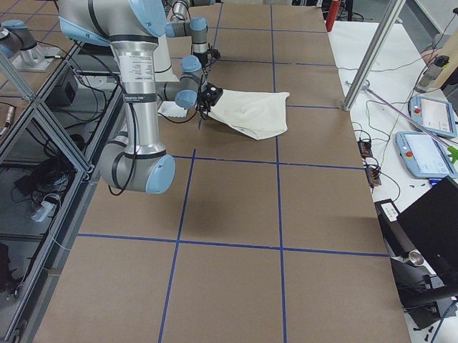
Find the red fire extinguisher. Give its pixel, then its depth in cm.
(330, 21), 206.5 cm
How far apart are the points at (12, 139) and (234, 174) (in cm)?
120.1
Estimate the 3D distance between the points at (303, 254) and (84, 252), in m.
0.825
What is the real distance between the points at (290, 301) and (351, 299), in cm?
21.0
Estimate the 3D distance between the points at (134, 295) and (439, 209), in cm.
103.2
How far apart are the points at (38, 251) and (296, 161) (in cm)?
171.4
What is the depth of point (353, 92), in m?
1.332
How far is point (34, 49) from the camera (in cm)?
167.2
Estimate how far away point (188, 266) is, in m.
0.970
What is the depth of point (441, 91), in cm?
170.4
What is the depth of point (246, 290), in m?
0.924
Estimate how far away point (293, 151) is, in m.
1.278
